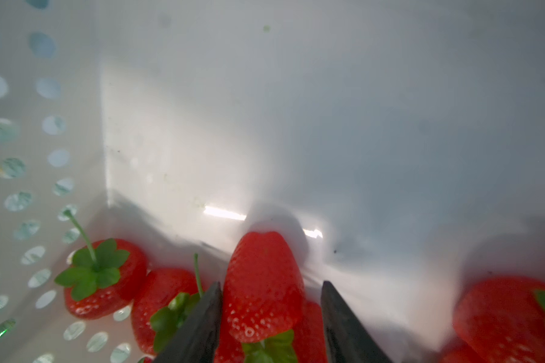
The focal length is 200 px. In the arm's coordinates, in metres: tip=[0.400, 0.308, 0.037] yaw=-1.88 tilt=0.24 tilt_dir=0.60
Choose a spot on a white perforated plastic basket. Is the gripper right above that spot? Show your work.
White perforated plastic basket: at (348, 121)
Spot straight below the gripper: (264, 294)
Gap right in the image ~ 0.030 m
Gap up in the image ~ 0.073 m
Image right, in the arm's axes = (cos(yaw), sin(yaw)) = (cos(-1.88), sin(-1.88)) = (-0.304, -0.953)
Image up, in the arm's axes = (-sin(yaw), cos(yaw)) = (0.953, -0.304)
Move = gap right * image right + gap up * image up = 0.030 * (-0.304, -0.953) + 0.073 * (0.953, -0.304) = (0.060, -0.051) m
Goal = tip + move = (0.400, 0.308) + (0.060, -0.051) = (0.460, 0.257) m
Length of the move = sqrt(0.060**2 + (-0.051)**2) = 0.079 m
Lined up (within 0.02 m)? 0.079 >= 0.02, so no
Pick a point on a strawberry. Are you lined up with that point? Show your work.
Strawberry: at (101, 280)
Spot straight below the gripper: (264, 294)
Gap right in the image ~ -0.085 m
Gap up in the image ~ -0.002 m
Image right, in the arm's axes = (cos(yaw), sin(yaw)) = (cos(-1.88), sin(-1.88)) = (-0.304, -0.953)
Image up, in the arm's axes = (-sin(yaw), cos(yaw)) = (0.953, -0.304)
Move = gap right * image right + gap up * image up = -0.085 * (-0.304, -0.953) + (-0.002) * (0.953, -0.304) = (0.024, 0.082) m
Goal = tip + move = (0.400, 0.308) + (0.024, 0.082) = (0.424, 0.390) m
Length of the move = sqrt(0.024**2 + 0.082**2) = 0.085 m
Lined up (within 0.02 m)? 0.085 >= 0.02, so no
